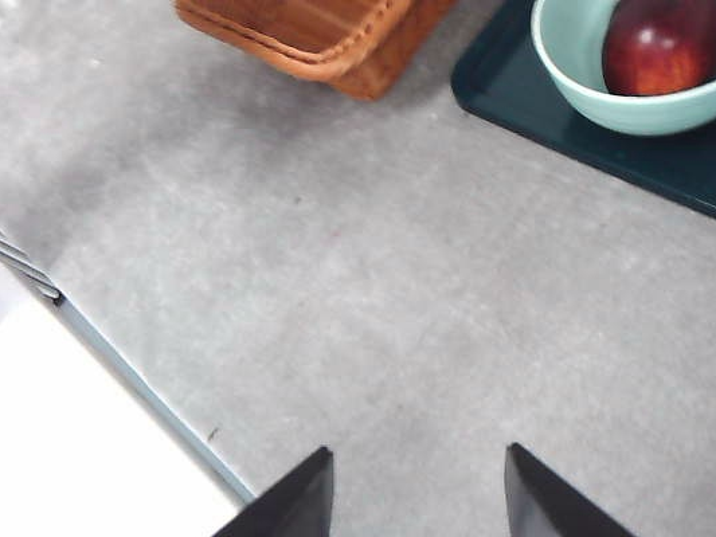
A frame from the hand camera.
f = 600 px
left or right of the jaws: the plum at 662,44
right
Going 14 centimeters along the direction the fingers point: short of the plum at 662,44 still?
yes
